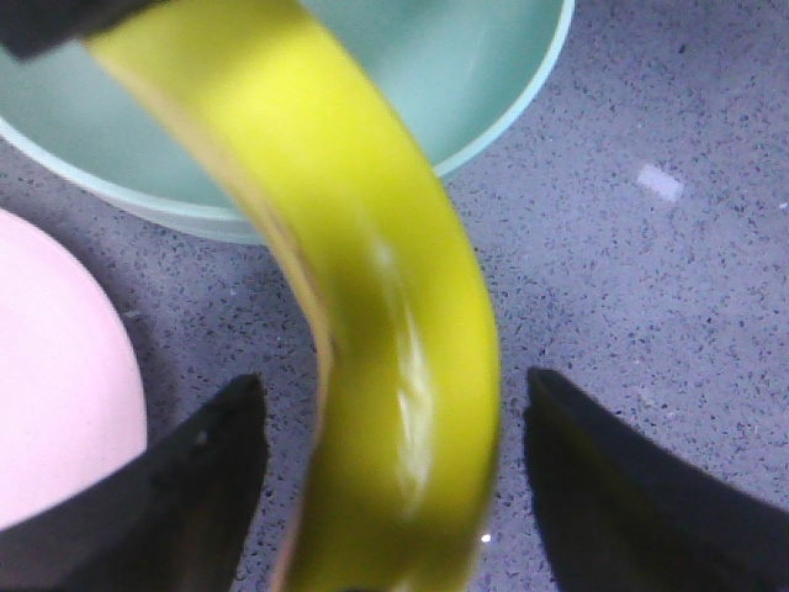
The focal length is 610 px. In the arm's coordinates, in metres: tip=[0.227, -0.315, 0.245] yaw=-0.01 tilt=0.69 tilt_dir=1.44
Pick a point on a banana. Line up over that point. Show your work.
Banana: pixel (244, 79)
Spot straight below the gripper: (393, 444)
Offset right in the image ~ -0.028 m
Offset up in the image ~ 0.048 m
Image right, in the arm's axes = (cos(yaw), sin(yaw)) = (cos(-0.01), sin(-0.01)) = (1.000, -0.010)
Image up, in the arm's axes = (-sin(yaw), cos(yaw)) = (0.010, 1.000)
Move = offset right * image right + offset up * image up = -0.028 * (1.000, -0.010) + 0.048 * (0.010, 1.000) = (-0.028, 0.048) m
New position = tip + move = (0.227, -0.315) + (-0.028, 0.048) = (0.199, -0.267) m
Distance to move = sqrt((-0.028)**2 + 0.048**2) = 0.056 m
Lined up already (within 0.02 m)? 0.056 >= 0.02, so no
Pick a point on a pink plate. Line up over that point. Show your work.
Pink plate: pixel (72, 403)
Spot straight below the gripper: (393, 444)
Offset right in the image ~ -0.098 m
Offset up in the image ~ 0.017 m
Image right, in the arm's axes = (cos(yaw), sin(yaw)) = (cos(-0.01), sin(-0.01)) = (1.000, -0.010)
Image up, in the arm's axes = (-sin(yaw), cos(yaw)) = (0.010, 1.000)
Move = offset right * image right + offset up * image up = -0.098 * (1.000, -0.010) + 0.017 * (0.010, 1.000) = (-0.098, 0.018) m
New position = tip + move = (0.227, -0.315) + (-0.098, 0.018) = (0.129, -0.297) m
Distance to move = sqrt((-0.098)**2 + 0.018**2) = 0.100 m
Lined up already (within 0.02 m)? 0.100 >= 0.02, so no
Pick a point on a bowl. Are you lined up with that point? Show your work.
Bowl: pixel (459, 67)
Spot straight below the gripper: (393, 444)
Offset right in the image ~ 0.033 m
Offset up in the image ~ 0.148 m
Image right, in the arm's axes = (cos(yaw), sin(yaw)) = (cos(-0.01), sin(-0.01)) = (1.000, -0.010)
Image up, in the arm's axes = (-sin(yaw), cos(yaw)) = (0.010, 1.000)
Move = offset right * image right + offset up * image up = 0.033 * (1.000, -0.010) + 0.148 * (0.010, 1.000) = (0.034, 0.148) m
New position = tip + move = (0.227, -0.315) + (0.034, 0.148) = (0.261, -0.167) m
Distance to move = sqrt(0.034**2 + 0.148**2) = 0.152 m
Lined up (within 0.02 m)? 0.152 >= 0.02, so no
